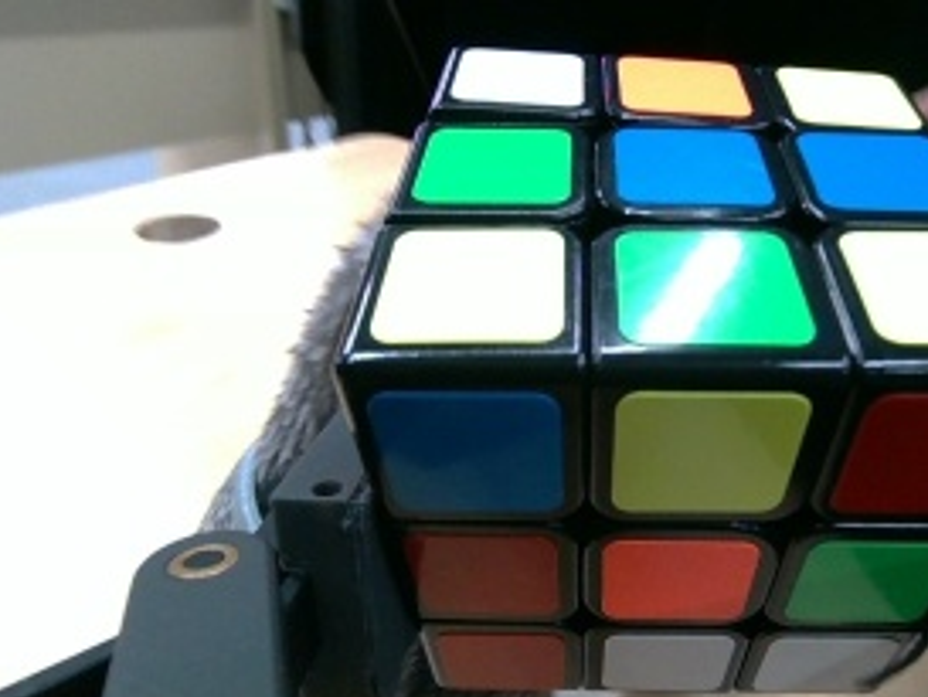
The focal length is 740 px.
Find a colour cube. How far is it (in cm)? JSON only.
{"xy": [718, 365], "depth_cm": 6.4}
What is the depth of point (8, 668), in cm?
19.8
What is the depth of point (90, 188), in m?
1.492
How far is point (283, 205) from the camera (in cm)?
49.6
